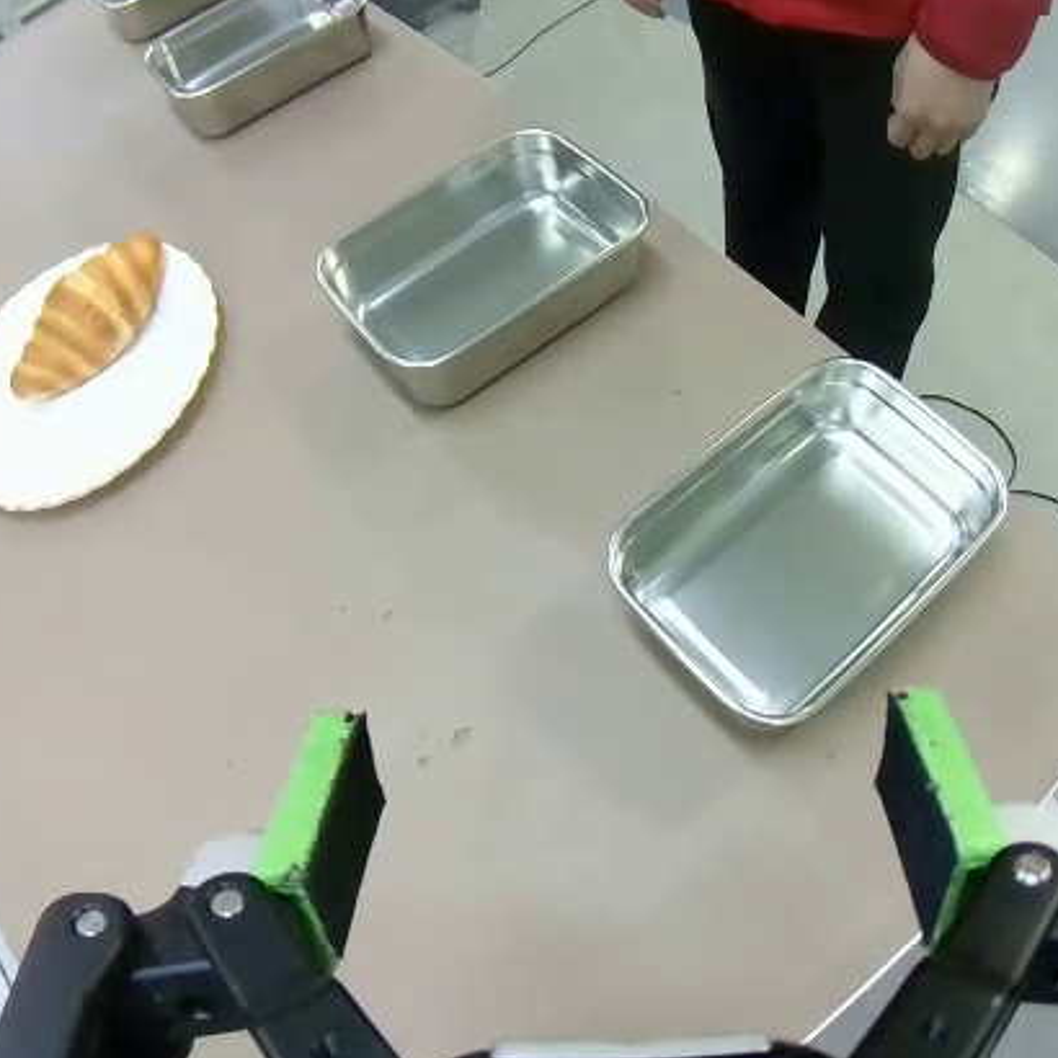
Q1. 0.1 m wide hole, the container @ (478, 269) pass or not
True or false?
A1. false

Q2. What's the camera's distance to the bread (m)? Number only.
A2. 0.563

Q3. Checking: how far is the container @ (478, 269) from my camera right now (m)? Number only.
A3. 0.594

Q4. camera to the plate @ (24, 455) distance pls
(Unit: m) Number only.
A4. 0.549

